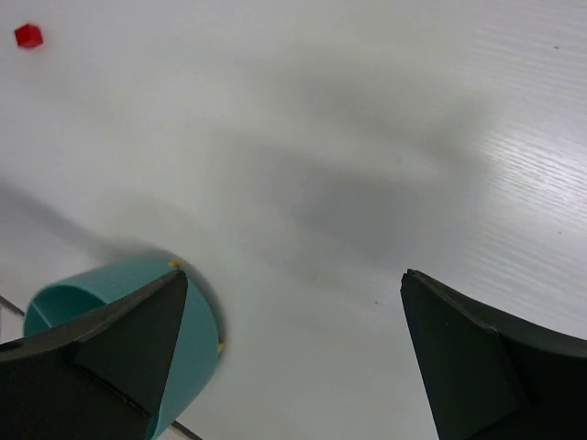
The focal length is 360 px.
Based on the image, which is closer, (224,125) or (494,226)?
(494,226)

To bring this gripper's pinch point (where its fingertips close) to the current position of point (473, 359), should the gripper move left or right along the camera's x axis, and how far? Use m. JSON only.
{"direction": "right", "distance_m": 0.046}

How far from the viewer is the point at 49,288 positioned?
275 mm

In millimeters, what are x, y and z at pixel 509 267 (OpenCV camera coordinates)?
(138, 28, 236)

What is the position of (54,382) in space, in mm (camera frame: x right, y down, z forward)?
(-47, 30, 68)

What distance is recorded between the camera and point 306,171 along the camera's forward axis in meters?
0.28

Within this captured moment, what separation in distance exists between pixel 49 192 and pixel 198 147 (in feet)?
0.69

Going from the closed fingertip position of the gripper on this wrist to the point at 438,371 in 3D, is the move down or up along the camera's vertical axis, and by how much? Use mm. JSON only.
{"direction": "down", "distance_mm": 24}

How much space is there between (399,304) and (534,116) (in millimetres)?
152

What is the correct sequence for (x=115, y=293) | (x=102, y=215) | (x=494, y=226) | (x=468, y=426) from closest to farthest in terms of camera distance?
(x=468, y=426)
(x=494, y=226)
(x=115, y=293)
(x=102, y=215)

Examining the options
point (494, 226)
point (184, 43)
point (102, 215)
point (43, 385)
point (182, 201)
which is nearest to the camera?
point (43, 385)

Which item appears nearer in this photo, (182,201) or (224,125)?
(224,125)

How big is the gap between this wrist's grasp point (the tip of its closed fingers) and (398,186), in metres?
0.13

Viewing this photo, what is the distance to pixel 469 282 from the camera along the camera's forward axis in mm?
247

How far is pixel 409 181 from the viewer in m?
0.25

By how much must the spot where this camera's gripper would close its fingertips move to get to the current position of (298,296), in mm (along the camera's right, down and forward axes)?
(1, 38, 152)

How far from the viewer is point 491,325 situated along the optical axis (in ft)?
0.28

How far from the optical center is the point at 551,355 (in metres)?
0.06

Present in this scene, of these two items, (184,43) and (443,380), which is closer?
(443,380)

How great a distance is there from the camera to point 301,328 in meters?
0.31

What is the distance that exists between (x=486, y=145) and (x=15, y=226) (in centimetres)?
50.8

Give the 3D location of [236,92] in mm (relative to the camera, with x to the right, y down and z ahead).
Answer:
(-51, -105, 284)

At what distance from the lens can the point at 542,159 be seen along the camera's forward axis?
0.22 meters

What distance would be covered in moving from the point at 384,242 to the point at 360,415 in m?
0.15

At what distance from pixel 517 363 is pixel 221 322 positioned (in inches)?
11.72

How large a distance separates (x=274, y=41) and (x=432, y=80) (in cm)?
11.7

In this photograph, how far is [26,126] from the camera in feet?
1.26
